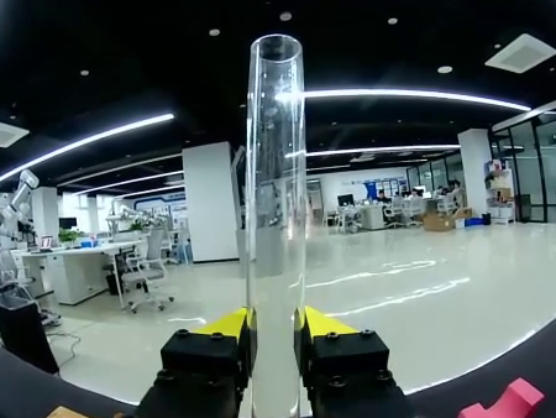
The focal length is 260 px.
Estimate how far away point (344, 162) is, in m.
5.437
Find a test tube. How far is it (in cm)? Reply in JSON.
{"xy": [276, 103], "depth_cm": 9.4}
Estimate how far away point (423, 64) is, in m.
2.903
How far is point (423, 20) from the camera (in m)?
2.044
